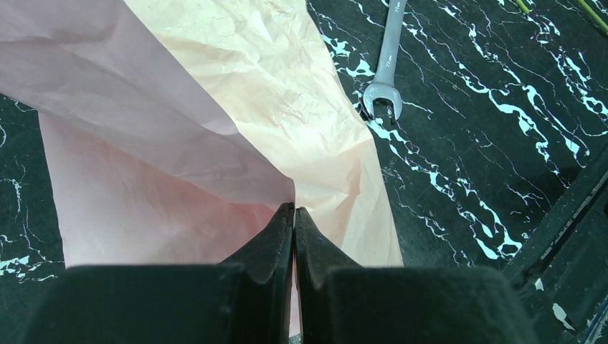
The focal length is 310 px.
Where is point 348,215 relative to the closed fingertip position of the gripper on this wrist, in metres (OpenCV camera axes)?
(0.031, 0.006, 0.030)

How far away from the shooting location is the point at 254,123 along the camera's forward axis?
8.65 inches

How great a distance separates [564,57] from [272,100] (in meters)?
0.407

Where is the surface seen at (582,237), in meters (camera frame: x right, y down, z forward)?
(0.297, 0.065, 0.319)

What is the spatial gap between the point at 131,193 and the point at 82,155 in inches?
2.10

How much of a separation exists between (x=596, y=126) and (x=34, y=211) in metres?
0.583

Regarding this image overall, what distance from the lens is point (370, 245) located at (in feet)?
0.590

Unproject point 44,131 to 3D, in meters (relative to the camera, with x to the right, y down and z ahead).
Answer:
(-0.211, -0.036, 0.254)

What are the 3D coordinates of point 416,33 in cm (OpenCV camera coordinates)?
(13.9, -16.6, 36.0)

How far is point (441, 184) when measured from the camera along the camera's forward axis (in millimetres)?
307

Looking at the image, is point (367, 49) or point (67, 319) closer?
point (67, 319)

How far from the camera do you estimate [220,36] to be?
0.755ft

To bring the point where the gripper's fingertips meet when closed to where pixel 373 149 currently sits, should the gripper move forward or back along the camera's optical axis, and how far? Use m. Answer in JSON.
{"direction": "forward", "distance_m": 0.081}

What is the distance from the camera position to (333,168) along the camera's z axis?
213 mm

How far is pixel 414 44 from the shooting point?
0.354m

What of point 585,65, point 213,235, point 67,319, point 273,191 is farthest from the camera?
point 585,65

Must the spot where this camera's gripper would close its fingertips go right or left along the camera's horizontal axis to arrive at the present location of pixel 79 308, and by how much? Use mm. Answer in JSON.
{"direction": "left", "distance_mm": 19}

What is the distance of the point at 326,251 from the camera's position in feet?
0.289

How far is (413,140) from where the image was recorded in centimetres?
31.5

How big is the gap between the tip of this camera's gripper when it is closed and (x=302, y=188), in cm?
4.2

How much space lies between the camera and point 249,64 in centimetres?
23.2

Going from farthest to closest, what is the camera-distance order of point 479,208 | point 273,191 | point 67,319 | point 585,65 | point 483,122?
point 585,65
point 483,122
point 479,208
point 273,191
point 67,319

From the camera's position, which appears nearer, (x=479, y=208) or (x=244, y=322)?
(x=244, y=322)

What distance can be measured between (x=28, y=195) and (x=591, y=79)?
618mm

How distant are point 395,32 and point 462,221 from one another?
0.713 ft

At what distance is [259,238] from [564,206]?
37.2cm
